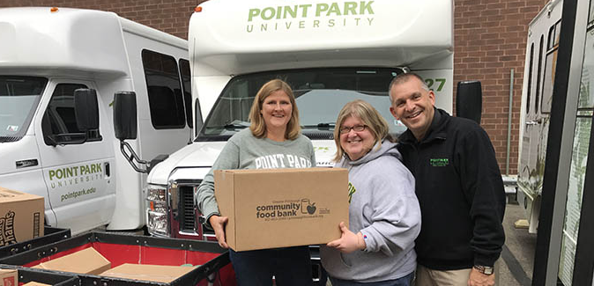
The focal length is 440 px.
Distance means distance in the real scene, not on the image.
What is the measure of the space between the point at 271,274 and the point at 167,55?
15.7 feet

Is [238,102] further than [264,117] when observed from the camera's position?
Yes

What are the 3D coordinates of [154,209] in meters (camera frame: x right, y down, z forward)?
(-1.12, 0.53, 3.46)

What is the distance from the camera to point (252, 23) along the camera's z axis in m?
3.88

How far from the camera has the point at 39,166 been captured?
4365 millimetres

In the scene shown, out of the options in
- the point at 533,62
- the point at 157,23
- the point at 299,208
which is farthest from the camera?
the point at 157,23

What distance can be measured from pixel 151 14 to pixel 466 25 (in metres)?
6.62

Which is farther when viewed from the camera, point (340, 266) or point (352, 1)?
point (352, 1)

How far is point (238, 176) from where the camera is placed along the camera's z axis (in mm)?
1856

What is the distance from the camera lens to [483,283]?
197cm

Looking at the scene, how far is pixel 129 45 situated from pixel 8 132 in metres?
1.74

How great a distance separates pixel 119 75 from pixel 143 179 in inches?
51.3

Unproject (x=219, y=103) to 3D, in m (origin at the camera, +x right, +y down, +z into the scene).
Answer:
(-0.74, -0.38, 4.23)

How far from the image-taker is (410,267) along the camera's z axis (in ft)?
6.77

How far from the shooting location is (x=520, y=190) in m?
5.96

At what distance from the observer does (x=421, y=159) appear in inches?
83.4

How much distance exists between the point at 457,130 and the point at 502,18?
684 centimetres

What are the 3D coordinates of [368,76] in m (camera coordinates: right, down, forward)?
(0.66, -0.61, 4.04)

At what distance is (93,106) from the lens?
426 cm

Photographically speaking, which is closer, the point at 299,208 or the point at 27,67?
the point at 299,208

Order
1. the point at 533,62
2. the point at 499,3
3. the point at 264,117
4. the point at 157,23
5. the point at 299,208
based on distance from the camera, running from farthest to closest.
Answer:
the point at 157,23 → the point at 499,3 → the point at 533,62 → the point at 264,117 → the point at 299,208

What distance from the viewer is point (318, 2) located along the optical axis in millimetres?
3808

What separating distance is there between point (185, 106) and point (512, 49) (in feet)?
18.9
